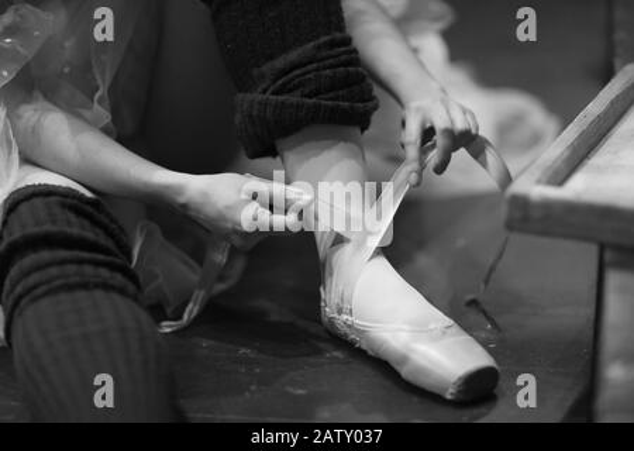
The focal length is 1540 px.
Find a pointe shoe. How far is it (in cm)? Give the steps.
Location: (407, 337)
Edges: (379, 199), (450, 399)
Size in the image = √((450 - 379)² + (399 - 199)²) = 212 px
Real size ≈ 21.0 cm
Depth = focal length · real size / size in the image = 1540 · 21.0 / 212 = 152.5 cm
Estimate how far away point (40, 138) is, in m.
1.617
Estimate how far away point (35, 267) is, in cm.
148.6
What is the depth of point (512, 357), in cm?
158.4
